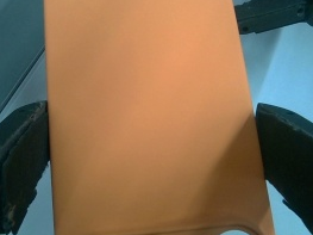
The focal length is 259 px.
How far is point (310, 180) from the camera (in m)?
0.065
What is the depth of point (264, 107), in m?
0.084
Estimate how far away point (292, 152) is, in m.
0.071
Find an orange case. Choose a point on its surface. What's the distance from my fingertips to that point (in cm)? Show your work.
Where the fingertips would meet: at (150, 117), depth ~ 11.4 cm
Orange case: at (147, 100), depth ~ 8.5 cm
Forward = object depth - fingertip depth = 8.5 - 11.4 = -2.9 cm
Right of the fingertips ~ -0.4 cm
Down from the fingertips ~ -0.7 cm
Total distance = sqrt(forward**2 + right**2 + down**2) = sqrt((-2.9)**2 + (-0.4)**2 + (-0.7)**2) = 3.0 cm
